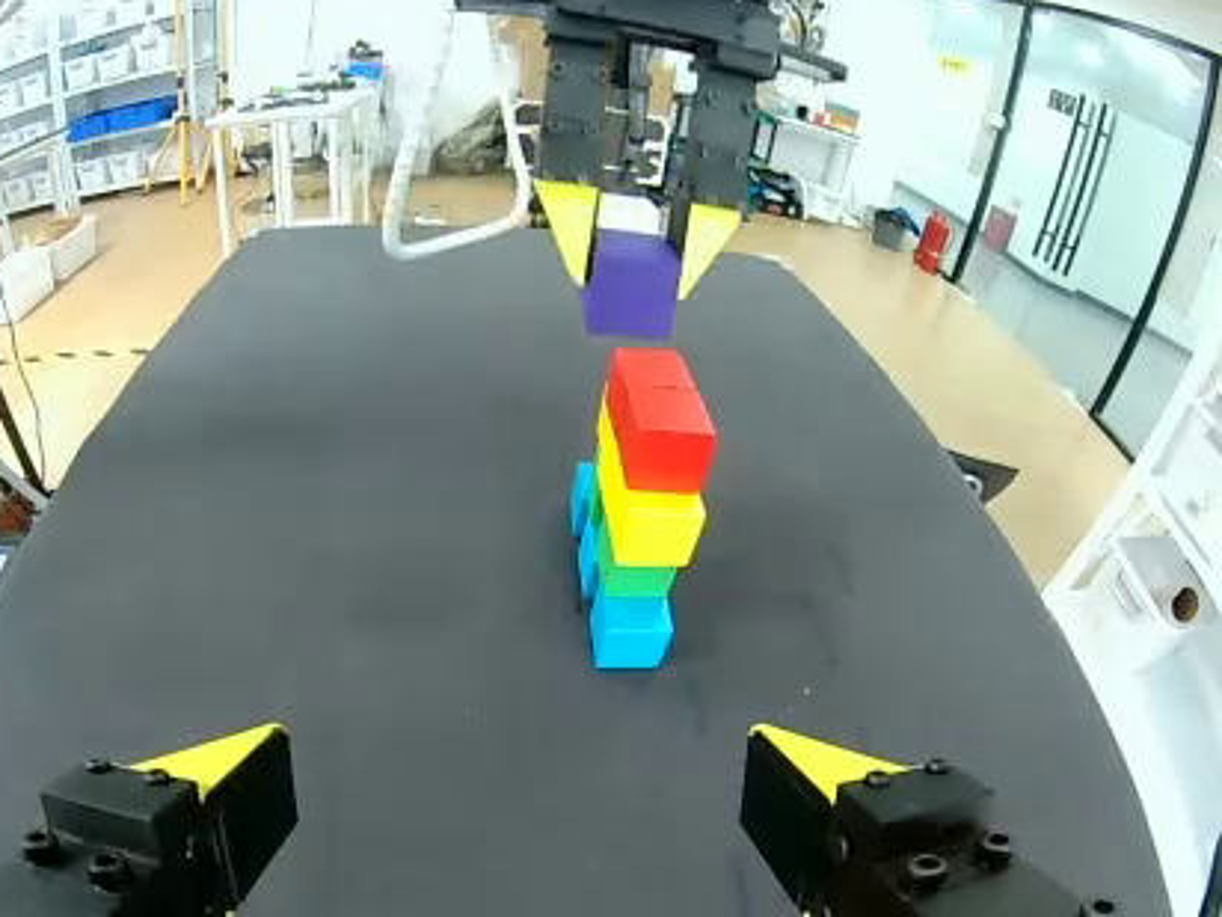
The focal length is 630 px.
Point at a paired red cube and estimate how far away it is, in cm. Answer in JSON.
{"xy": [656, 411], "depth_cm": 23.3}
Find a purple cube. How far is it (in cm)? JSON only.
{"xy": [630, 298], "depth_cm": 20.6}
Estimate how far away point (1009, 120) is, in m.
2.807
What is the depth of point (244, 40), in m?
2.839
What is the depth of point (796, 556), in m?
0.350
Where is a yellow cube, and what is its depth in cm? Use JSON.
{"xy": [651, 523], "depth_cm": 23.8}
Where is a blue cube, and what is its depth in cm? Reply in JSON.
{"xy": [630, 627], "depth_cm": 26.9}
